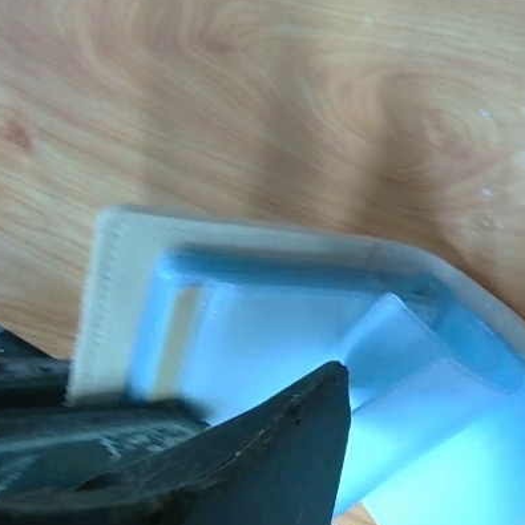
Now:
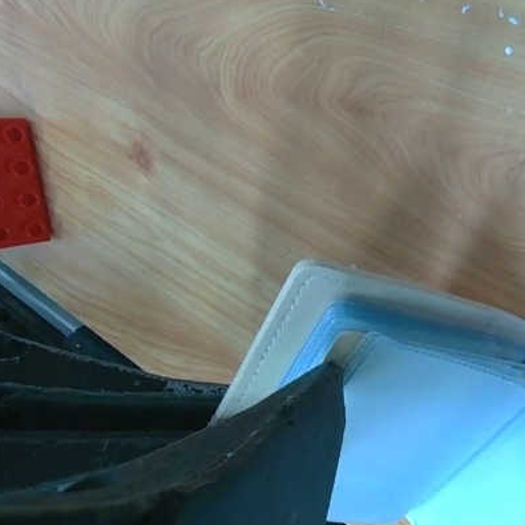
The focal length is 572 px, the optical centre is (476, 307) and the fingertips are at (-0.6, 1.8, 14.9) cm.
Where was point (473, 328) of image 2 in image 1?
[349, 265]
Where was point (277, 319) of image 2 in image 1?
[99, 279]
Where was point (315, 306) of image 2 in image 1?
[142, 260]
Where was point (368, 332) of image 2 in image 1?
[206, 281]
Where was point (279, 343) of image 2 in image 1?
[115, 308]
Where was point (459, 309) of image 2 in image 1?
[329, 245]
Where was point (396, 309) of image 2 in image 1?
[245, 252]
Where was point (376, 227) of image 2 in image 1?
[260, 176]
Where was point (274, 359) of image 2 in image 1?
[115, 327]
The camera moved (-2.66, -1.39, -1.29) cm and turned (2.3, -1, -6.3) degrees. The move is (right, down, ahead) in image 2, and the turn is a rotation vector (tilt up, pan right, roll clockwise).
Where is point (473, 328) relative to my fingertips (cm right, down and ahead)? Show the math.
Match in image 1: (349, 265)
Lens distortion: small
Corrected for the turn = (349, 265) rotated by (-2.3, 1, 6.3) degrees = (364, 275)
Parallax in x = 364 − 473 = -109 px
Pixels from centre = 364 − 476 = -112 px
Depth = (focal length × move right − pixels from centre × move ahead) / parallax = (572 × (-2.66) − (-112) × (-1.29)) / (-109) = (-1521.52 − 144.48) / (-109) = -1666 / (-109) = 15.3 cm
Right of the camera = (x − centre x) × depth / focal length = (473 − 476) × 15.3 / 572 = -0.1 cm
Down from the camera = (y − centre y) × depth / focal length = (328 − 307) × 15.3 / 572 = 0.6 cm
From the fingertips = (right, down, depth) − fingertips = (-0.1, 0.6, 15.3) − (-0.6, 1.8, 14.9) = (0.5, -1.2, 0.4) cm
Between the fingers? maybe
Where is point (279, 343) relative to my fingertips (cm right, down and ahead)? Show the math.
Match in image 1: (115, 308)
Lens distortion: small
Corrected for the turn = (115, 308) rotated by (-2.3, 1, 6.3) degrees = (130, 292)
Parallax in x = 130 − 279 = -149 px
Pixels from centre = 130 − 476 = -346 px
Depth = (focal length × move right − pixels from centre × move ahead) / parallax = (572 × (-2.66) − (-346) × (-1.29)) / (-149) = (-1521.52 − 446.34) / (-149) = -1967.86 / (-149) = 13.2 cm
Right of the camera = (x − centre x) × depth / focal length = (279 − 476) × 13.2 / 572 = -4.5 cm
Down from the camera = (y − centre y) × depth / focal length = (343 − 307) × 13.2 / 572 = 0.8 cm
From the fingertips = (right, down, depth) − fingertips = (-4.5, 0.8, 13.2) − (-0.6, 1.8, 14.9) = (-3.9, -1.0, -1.7) cm
Between the fingers? no
